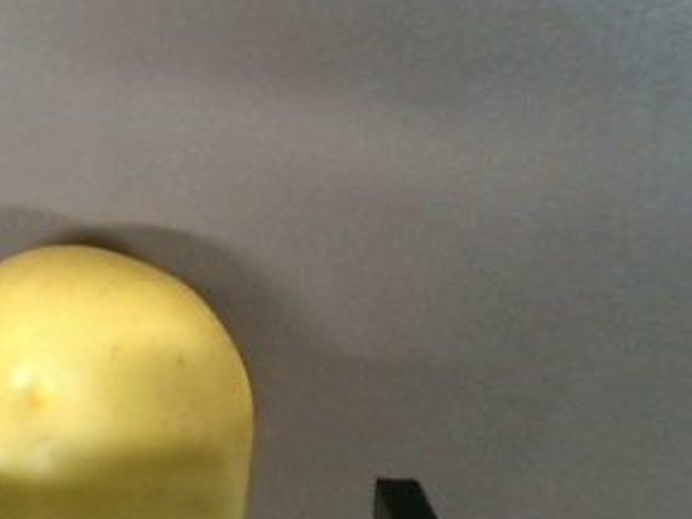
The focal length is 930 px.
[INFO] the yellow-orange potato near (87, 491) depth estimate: 146 mm
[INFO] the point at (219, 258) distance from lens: 179 mm
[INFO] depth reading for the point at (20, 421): 142 mm
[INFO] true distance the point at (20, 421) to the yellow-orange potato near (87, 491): 16 mm
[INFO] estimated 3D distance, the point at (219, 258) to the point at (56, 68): 48 mm
